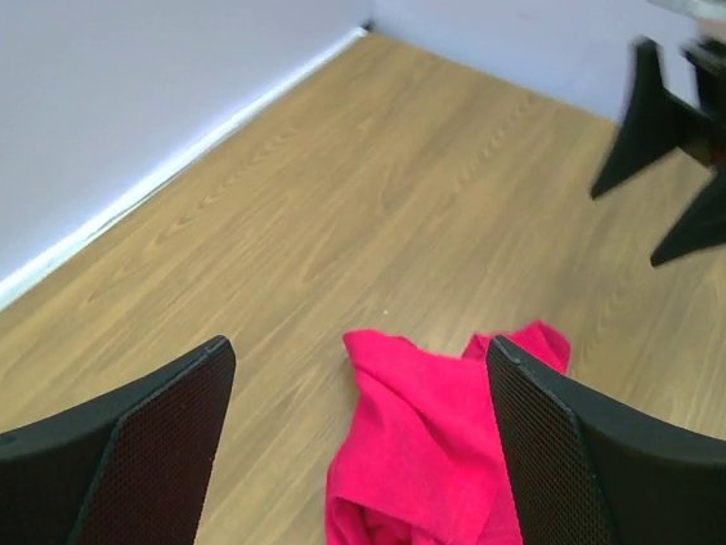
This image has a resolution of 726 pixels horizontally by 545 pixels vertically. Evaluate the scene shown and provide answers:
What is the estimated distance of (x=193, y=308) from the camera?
0.516 m

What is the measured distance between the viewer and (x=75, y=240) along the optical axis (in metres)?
0.576

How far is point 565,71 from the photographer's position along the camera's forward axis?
2.319 feet

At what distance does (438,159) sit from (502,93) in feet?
0.555

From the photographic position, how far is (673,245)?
1.086 ft

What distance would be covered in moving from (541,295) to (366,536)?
0.943 ft

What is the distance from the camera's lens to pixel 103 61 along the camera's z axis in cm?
52.4

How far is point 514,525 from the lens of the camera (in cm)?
35.3

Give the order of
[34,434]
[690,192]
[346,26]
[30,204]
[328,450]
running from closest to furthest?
[34,434], [328,450], [30,204], [690,192], [346,26]

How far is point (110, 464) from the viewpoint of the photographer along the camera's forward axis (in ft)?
0.273

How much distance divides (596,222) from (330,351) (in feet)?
1.100

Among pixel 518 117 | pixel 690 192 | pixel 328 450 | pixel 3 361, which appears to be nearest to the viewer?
pixel 328 450

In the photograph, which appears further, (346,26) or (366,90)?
(346,26)

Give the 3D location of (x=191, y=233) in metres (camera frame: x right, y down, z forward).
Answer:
(-0.194, -0.043, 0.575)

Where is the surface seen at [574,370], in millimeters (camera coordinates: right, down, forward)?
(197, 91, 459)

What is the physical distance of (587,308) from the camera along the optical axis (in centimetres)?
49.7

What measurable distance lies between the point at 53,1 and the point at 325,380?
1.375ft

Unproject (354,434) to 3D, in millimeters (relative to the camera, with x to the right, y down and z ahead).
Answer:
(-6, 121, 373)

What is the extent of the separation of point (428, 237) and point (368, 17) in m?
0.473

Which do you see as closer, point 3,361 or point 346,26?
point 3,361

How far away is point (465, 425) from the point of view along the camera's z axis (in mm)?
360

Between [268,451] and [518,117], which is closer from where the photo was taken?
[268,451]

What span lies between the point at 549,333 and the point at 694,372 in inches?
5.75
